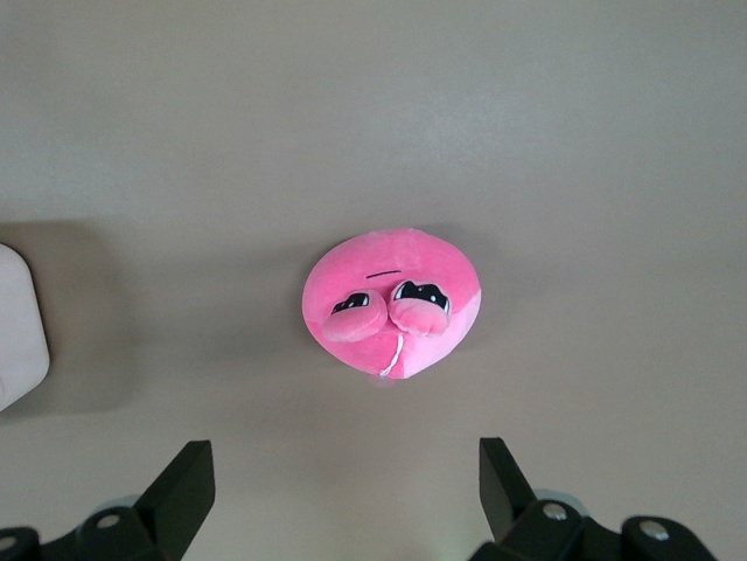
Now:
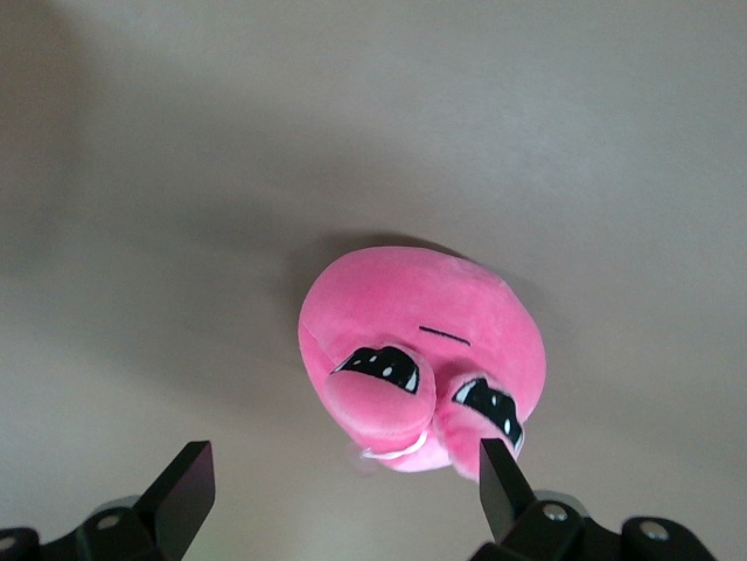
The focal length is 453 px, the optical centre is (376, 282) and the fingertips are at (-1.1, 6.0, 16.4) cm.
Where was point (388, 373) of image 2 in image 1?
[351, 305]
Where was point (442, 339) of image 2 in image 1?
[382, 276]
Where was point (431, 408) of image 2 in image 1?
[383, 309]
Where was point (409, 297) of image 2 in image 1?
[352, 264]
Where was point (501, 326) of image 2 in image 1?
[418, 253]
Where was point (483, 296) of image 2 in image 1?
[398, 241]
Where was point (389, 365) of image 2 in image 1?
[351, 301]
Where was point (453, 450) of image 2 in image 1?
[406, 324]
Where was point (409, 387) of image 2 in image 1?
[364, 304]
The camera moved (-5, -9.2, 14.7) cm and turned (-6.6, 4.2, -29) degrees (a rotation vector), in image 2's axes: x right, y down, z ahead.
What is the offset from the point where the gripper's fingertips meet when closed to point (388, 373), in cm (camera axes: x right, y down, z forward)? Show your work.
In image 1: (351, 305)
Lens distortion: small
Corrected for the turn = (351, 305) rotated by (6.6, -4.2, 29) degrees = (324, 231)
Shift in y = 231 - 373 = -142 px
Pixels from centre = 231 - 282 = -51 px
Depth = (focal length · move down - pixels from centre · move ahead) / shift = (453 · (-9.2) - (-51) · 14.7) / (-142) = (-4167.6 - (-749.7)) / (-142) = -3417.9 / (-142) = 24.1 cm
Right of the camera = (x - centre x) · depth / focal length = (388 - 376) · 24.1 / 453 = 0.6 cm
Down from the camera = (y - centre y) · depth / focal length = (373 - 282) · 24.1 / 453 = 4.8 cm
Offset = (right, down, depth) - fingertips = (0.6, 4.8, 24.1) - (-1.1, 6.0, 16.4) = (1.7, -1.2, 7.7) cm
Between the fingers? no
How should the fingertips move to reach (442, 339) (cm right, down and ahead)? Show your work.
In image 1: (382, 276)
Lens distortion: small
Corrected for the turn = (382, 276) rotated by (6.6, -4.2, 29) degrees = (365, 221)
Shift in y = 221 - 339 = -118 px
Pixels from centre = 221 - 282 = -61 px
Depth = (focal length · move down - pixels from centre · move ahead) / shift = (453 · (-9.2) - (-61) · 14.7) / (-118) = (-4167.6 - (-896.7)) / (-118) = -3270.9 / (-118) = 27.7 cm
Right of the camera = (x - centre x) · depth / focal length = (442 - 376) · 27.7 / 453 = 4.0 cm
Down from the camera = (y - centre y) · depth / focal length = (339 - 282) · 27.7 / 453 = 3.5 cm
Offset = (right, down, depth) - fingertips = (4.0, 3.5, 27.7) - (-1.1, 6.0, 16.4) = (5.1, -2.5, 11.3) cm
Between the fingers? no
